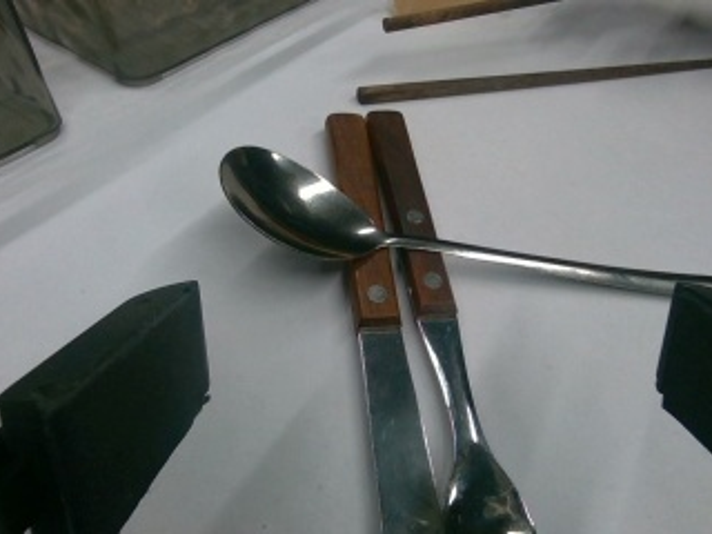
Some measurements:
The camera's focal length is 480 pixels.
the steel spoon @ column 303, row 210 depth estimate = 14.3 cm
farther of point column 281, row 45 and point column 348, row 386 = point column 281, row 45
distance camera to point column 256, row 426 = 12.7 cm
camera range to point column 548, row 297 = 16.3 cm
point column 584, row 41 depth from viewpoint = 28.9 cm
